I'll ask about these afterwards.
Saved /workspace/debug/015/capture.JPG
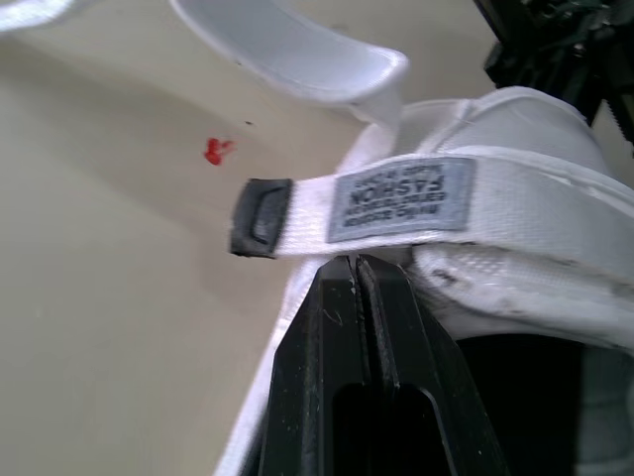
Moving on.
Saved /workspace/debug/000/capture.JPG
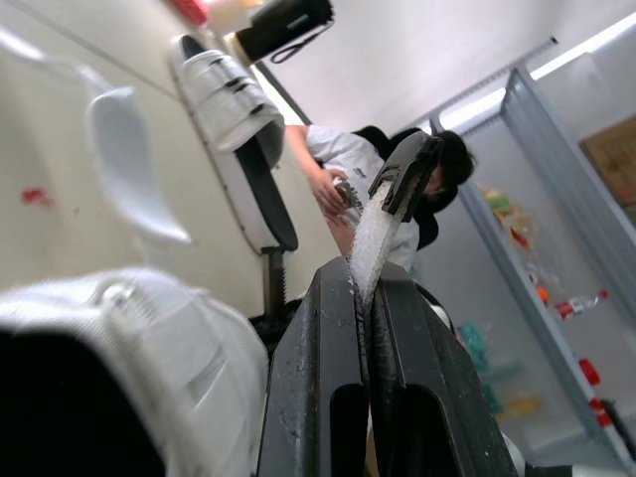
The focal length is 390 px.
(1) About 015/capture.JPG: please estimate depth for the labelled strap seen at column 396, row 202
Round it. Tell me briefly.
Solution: 3in or so.
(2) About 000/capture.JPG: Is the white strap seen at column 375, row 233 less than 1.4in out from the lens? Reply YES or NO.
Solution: NO
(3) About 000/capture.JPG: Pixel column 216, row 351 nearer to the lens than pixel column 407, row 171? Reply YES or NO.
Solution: NO
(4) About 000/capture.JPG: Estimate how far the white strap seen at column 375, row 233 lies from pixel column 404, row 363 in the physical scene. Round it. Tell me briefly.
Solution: ~1in
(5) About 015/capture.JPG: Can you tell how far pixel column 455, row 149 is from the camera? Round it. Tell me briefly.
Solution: Maybe 4in.
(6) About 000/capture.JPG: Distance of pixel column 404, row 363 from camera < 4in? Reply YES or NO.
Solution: YES
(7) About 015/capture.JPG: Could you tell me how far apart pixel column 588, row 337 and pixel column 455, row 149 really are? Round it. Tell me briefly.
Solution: 2in or so.
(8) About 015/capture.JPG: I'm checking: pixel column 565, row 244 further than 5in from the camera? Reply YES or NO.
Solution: NO
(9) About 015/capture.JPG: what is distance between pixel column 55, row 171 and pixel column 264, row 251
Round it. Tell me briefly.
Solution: ~3in
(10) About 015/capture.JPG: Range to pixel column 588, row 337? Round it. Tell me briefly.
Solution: I'd estimate 3in.
